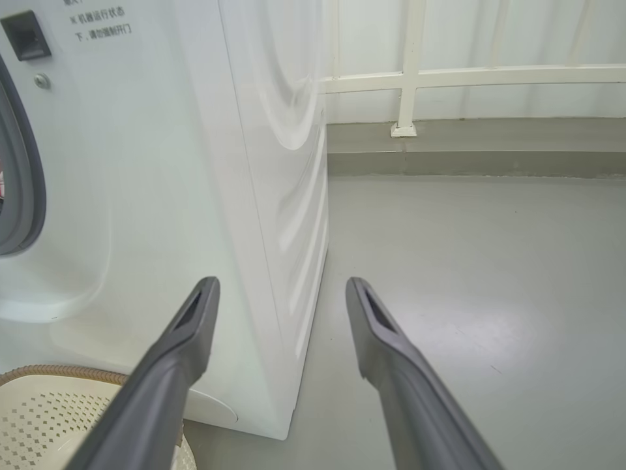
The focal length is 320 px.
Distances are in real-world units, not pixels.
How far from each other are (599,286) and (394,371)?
0.705 m

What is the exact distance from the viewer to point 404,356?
7.3cm

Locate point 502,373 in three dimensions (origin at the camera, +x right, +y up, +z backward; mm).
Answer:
(267, -196, -479)

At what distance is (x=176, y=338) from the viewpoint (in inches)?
2.89

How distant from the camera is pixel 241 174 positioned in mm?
194

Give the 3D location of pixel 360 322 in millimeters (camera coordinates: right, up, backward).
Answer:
(13, -24, -88)

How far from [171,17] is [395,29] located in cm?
88.8

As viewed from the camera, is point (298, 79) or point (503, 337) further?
point (503, 337)

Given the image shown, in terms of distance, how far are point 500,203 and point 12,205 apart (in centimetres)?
88.4

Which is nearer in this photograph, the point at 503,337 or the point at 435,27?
the point at 503,337

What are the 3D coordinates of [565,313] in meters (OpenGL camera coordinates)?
(0.405, -0.127, -0.553)

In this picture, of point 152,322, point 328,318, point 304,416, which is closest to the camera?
point 152,322

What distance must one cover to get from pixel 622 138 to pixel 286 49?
0.981 metres

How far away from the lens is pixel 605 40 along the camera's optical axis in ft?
2.669

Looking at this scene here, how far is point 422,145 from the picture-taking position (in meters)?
0.894

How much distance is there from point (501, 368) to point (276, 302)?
37.9cm

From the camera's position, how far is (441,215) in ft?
2.533

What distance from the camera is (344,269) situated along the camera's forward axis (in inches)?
25.56

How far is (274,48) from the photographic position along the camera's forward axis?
24.0 cm

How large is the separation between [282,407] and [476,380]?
291 mm

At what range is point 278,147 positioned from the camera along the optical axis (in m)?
0.271

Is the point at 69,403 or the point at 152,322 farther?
the point at 69,403

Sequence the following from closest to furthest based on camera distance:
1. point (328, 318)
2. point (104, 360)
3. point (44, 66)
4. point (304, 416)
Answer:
point (44, 66), point (104, 360), point (304, 416), point (328, 318)
